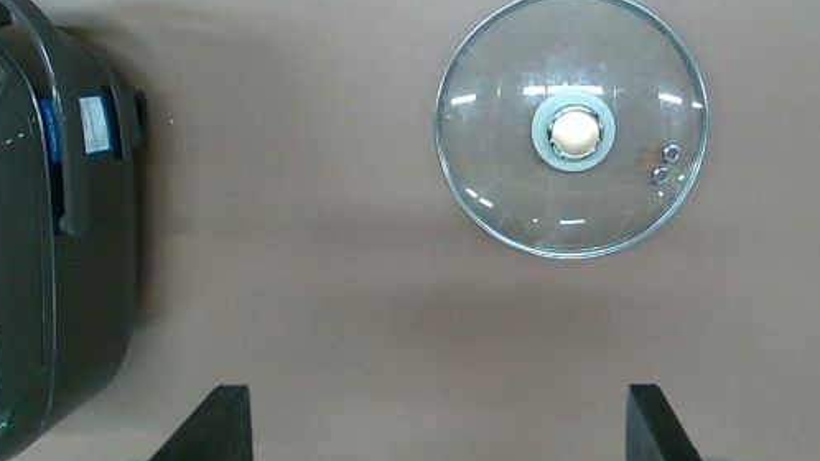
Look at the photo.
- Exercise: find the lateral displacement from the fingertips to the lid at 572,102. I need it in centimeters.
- 8.6 centimeters to the right
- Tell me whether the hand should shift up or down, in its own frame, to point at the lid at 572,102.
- up
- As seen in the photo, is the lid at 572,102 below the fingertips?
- no
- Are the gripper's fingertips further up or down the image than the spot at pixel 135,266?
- down
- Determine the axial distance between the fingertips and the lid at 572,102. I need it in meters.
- 0.379 meters
